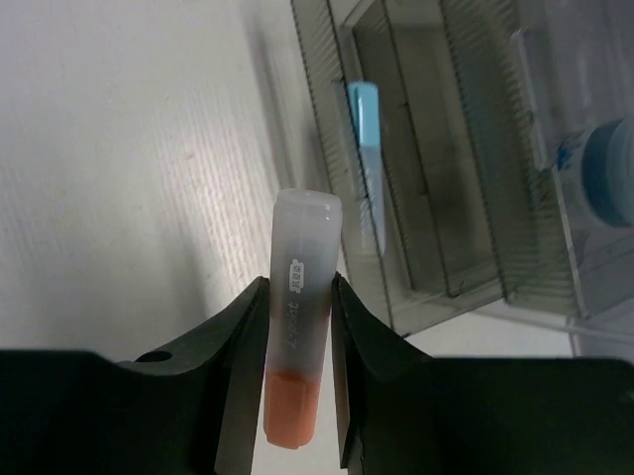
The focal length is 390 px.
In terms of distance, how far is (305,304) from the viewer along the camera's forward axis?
0.462ft

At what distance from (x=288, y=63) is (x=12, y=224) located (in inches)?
9.05

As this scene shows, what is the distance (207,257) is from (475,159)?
0.650ft

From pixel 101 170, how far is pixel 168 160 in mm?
45

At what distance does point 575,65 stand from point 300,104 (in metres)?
0.207

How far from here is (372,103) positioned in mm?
260

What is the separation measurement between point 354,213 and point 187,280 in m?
0.134

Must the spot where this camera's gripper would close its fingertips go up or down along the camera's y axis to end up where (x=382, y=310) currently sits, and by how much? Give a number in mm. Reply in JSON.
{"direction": "down", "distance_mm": 24}

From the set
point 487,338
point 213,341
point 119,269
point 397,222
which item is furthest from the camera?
point 487,338

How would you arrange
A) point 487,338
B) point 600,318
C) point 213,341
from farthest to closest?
point 487,338, point 600,318, point 213,341

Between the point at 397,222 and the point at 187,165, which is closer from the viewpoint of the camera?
the point at 187,165

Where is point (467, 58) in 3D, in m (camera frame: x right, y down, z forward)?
(0.089, -0.110, 0.228)

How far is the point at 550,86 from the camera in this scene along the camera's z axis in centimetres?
20.0

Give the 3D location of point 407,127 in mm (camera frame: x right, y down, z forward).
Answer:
(69, -89, 295)

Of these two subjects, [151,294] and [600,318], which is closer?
[600,318]

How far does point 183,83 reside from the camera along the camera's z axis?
28.6 centimetres

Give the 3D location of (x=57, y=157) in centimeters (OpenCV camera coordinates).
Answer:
(-17.3, -5.7, 25.5)

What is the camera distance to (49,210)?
0.253 m

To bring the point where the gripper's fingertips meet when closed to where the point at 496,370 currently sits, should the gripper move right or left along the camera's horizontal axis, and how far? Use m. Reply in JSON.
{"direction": "right", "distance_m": 0.022}

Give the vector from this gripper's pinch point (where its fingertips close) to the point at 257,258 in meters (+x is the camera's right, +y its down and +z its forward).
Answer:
(-0.041, -0.005, 0.154)

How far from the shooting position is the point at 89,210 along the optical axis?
0.859 feet

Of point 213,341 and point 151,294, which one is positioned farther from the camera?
point 151,294

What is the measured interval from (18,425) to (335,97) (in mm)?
228

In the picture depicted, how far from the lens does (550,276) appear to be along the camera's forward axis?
0.224 m

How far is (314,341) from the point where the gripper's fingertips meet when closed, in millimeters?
21

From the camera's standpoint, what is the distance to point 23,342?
0.246 metres

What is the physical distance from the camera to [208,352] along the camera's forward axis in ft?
0.258
